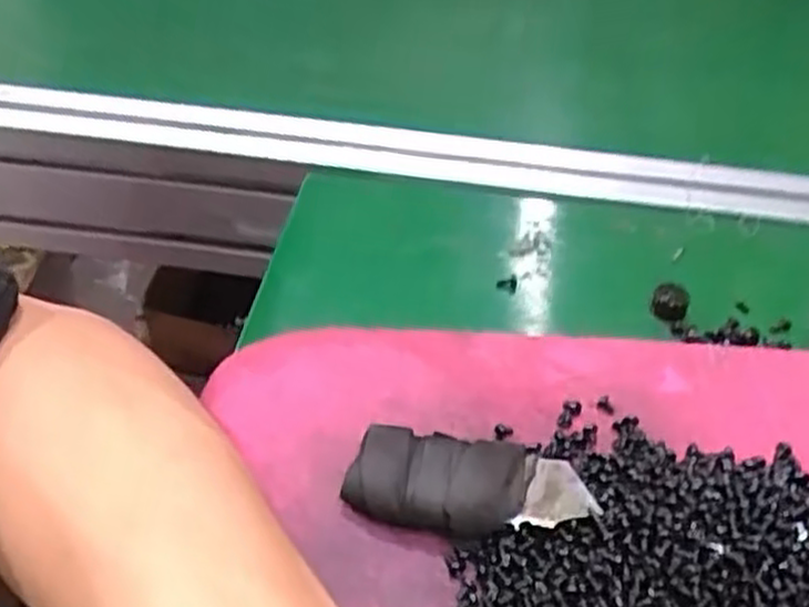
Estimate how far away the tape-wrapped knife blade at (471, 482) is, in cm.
25.7
